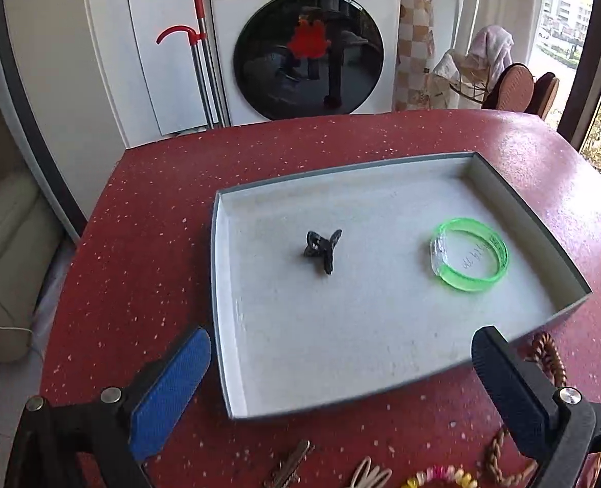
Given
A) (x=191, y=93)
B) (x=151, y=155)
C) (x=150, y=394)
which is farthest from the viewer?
(x=191, y=93)

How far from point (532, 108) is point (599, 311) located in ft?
2.328

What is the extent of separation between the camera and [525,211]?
249mm

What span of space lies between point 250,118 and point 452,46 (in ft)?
2.828

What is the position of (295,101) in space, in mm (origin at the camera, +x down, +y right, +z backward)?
(-489, -27, -1010)

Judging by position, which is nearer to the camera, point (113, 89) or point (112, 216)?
point (112, 216)

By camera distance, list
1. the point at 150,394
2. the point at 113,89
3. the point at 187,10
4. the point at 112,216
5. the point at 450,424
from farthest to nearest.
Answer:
the point at 187,10, the point at 113,89, the point at 112,216, the point at 450,424, the point at 150,394

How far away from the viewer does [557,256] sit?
0.213 m

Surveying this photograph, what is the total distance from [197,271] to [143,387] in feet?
0.695

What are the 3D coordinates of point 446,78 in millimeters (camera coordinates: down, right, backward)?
(-475, 403, -738)

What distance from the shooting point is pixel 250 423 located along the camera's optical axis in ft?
0.613

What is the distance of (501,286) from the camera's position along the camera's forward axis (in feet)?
0.752

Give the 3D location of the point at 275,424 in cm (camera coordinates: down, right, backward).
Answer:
(12.0, -2.0, -18.6)

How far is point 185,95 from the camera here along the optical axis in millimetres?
952

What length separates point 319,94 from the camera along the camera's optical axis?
1000 millimetres

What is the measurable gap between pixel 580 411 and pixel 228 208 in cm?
30.5

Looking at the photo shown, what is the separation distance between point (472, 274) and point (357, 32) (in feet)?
3.033

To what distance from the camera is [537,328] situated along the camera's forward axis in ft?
0.565

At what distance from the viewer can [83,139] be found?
67.5 centimetres

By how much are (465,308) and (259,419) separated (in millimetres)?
174

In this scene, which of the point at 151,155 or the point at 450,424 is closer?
the point at 450,424

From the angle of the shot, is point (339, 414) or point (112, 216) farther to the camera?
point (112, 216)

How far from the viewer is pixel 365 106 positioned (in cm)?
105.4
